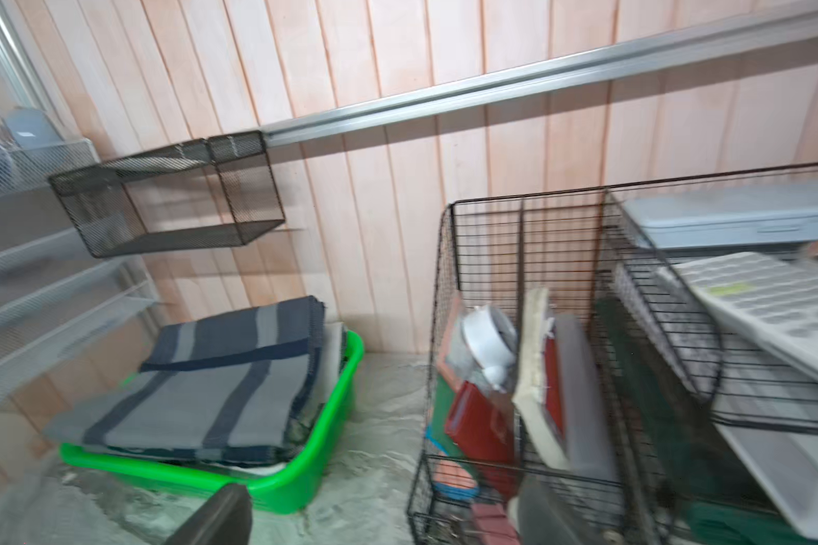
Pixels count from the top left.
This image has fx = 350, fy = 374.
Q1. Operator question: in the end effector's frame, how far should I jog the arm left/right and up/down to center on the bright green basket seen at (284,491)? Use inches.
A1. To line the gripper up with the bright green basket seen at (284,491) in its own frame, it should move 4.6 inches left and 10.0 inches down.

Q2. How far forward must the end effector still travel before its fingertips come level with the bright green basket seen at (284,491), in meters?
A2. Looks like 0.191 meters.

